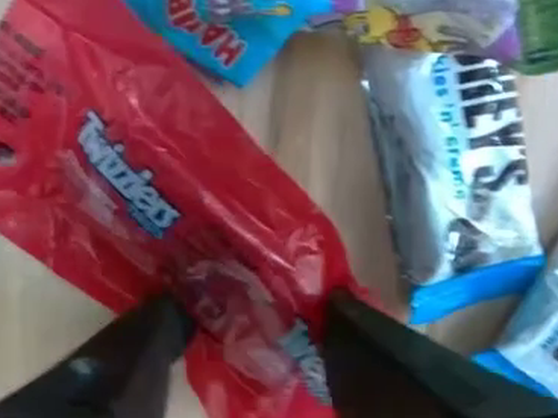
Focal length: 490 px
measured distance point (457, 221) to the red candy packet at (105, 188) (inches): 2.6
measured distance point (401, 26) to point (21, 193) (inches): 2.8
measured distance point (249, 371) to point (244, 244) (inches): 1.0
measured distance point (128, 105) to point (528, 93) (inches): 3.2
